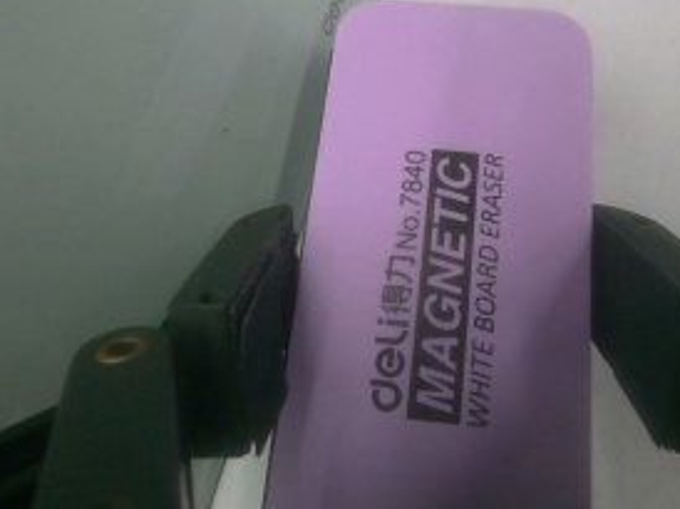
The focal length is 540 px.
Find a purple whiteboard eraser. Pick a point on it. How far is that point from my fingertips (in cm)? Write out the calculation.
Where the fingertips would meet: pixel (433, 247), depth: about 11.4 cm
Purple whiteboard eraser: pixel (435, 415), depth: about 7.5 cm
Forward = object depth - fingertip depth = 7.5 - 11.4 = -3.9 cm
Right of the fingertips: about -0.3 cm
Down from the fingertips: about 2.1 cm
Distance = sqrt(forward^2 + right^2 + down^2) = sqrt((-3.9)^2 + (-0.3)^2 + 2.1^2) = 4.4 cm
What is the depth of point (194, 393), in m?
0.07
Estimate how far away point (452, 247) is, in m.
0.08
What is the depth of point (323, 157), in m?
0.09
